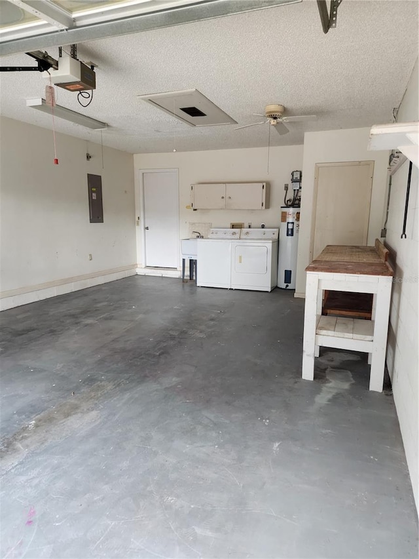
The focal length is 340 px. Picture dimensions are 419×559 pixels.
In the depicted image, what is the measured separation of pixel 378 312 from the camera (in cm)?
244

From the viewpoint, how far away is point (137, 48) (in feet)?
8.16

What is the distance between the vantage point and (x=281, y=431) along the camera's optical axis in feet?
6.77

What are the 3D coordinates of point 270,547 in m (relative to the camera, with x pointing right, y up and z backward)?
(0.24, -1.06, -1.34)

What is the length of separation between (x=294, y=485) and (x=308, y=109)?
385cm

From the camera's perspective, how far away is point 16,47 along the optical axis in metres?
2.05

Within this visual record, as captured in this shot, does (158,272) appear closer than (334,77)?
No

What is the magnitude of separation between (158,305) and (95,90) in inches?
109

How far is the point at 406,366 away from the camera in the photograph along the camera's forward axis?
203cm

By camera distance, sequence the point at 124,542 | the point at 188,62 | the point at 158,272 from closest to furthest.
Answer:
the point at 124,542 < the point at 188,62 < the point at 158,272

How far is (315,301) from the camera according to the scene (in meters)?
2.58

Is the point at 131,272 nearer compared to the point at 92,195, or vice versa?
the point at 92,195

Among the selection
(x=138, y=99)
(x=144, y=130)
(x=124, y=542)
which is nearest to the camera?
(x=124, y=542)

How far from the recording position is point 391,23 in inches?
85.3

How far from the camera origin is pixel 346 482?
1.66 meters

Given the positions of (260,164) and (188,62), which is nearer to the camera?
(188,62)

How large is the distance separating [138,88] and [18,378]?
2877mm

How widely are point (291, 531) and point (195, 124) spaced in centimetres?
448

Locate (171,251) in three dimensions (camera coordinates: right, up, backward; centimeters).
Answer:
(-81, 59, -726)

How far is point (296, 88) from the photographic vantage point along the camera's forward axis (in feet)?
10.8

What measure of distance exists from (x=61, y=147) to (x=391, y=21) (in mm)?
4767

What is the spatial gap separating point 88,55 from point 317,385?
3127 millimetres

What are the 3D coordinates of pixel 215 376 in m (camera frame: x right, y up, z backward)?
(0.05, -0.80, -2.78)
